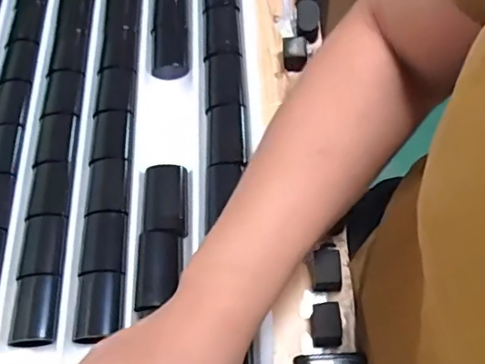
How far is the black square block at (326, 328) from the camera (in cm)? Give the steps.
Edges: (326, 301), (326, 349)
Actual size ≈ 3.3 cm
Size in pixels = 349 - 301 = 48 px
Focal length ≈ 560 px
Depth = focal length · actual size / size in pixels = 560 · 3.3 / 48 = 38.5 cm
